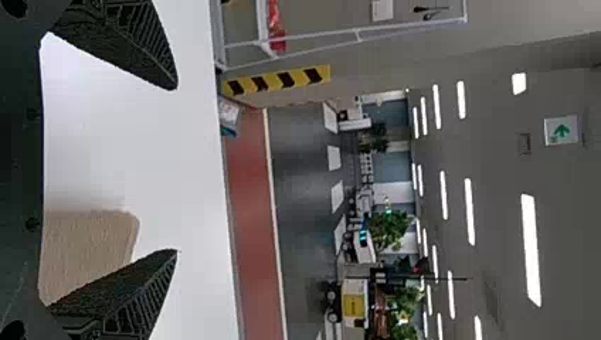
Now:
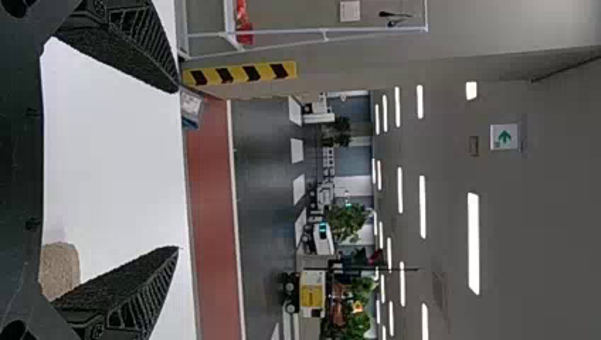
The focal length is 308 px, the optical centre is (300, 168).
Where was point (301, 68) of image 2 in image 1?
[334, 71]
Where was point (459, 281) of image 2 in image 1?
[516, 291]
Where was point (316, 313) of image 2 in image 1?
[360, 323]
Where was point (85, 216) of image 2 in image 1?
[129, 195]
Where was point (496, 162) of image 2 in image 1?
[552, 159]
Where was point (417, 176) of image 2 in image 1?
[462, 179]
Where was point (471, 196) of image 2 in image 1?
[525, 197]
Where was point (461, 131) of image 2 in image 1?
[509, 128]
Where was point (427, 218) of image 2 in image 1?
[475, 224]
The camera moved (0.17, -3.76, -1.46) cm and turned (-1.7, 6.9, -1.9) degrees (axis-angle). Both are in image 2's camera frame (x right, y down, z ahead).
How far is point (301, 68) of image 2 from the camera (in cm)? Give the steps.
Match in image 1: (334, 71)
Lens distortion: small
Corrected for the turn = (334, 71) rotated by (1.7, -6.9, 1.9) degrees = (300, 62)
Disparity in y = 62 - 68 = -6 px, too small to triangulate
Estimated depth ~ 203.4 cm
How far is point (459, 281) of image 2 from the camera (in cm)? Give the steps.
Match in image 1: (516, 291)
Lens distortion: small
Corrected for the turn = (516, 291) rotated by (1.7, -6.9, 1.9) degrees = (459, 278)
Disparity in y = 278 - 281 = -3 px, too small to triangulate
Estimated depth ~ 440.7 cm
